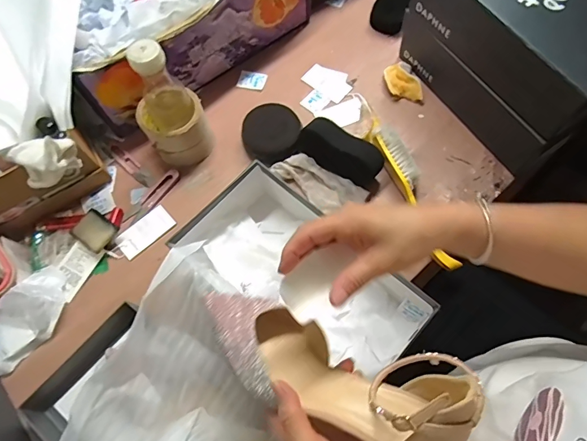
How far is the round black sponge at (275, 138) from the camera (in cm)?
64.2
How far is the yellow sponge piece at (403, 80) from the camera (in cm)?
68.6
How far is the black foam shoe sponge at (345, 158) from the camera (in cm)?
61.1
